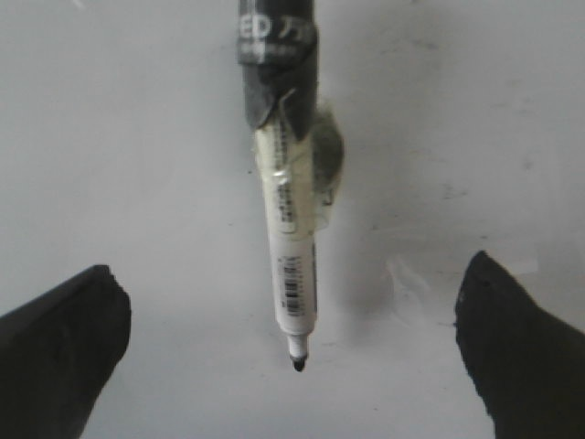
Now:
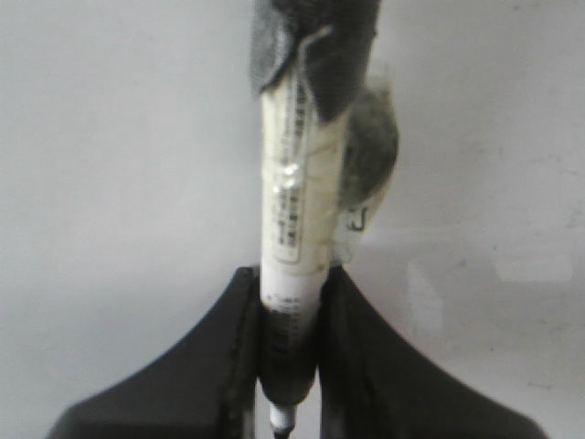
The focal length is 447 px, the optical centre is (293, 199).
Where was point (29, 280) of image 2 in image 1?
[83, 228]
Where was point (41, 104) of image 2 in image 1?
[98, 94]
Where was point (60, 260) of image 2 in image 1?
[107, 212]
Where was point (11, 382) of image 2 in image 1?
hidden
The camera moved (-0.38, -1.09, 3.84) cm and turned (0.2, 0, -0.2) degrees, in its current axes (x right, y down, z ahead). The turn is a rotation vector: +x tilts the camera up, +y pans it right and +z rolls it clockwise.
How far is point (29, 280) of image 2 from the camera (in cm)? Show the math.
In image 1: (83, 228)
Lens distortion: small
Without the rotation = (83, 228) rotated by (-0.2, 0, 0.2) degrees = (83, 229)
Parallax in x = 83 - 29 = 54 px
Pixels from centre = 83 - 293 = -210 px
Depth = (focal length * move right - pixels from centre * move ahead) / parallax = (447 * (-0.38) - (-210) * 3.84) / 54 = (-169.86 - (-806.4)) / 54 = 636.54 / 54 = 11.8 cm
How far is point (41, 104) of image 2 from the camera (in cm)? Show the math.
In image 1: (98, 94)
Lens distortion: small
Without the rotation = (98, 94) rotated by (-0.2, 0, 0.2) degrees = (99, 95)
Parallax in x = 99 - 41 = 58 px
Pixels from centre = 99 - 293 = -194 px
Depth = (focal length * move right - pixels from centre * move ahead) / parallax = (447 * (-0.38) - (-194) * 3.84) / 58 = (-169.86 - (-744.96)) / 58 = 575.1 / 58 = 9.9 cm
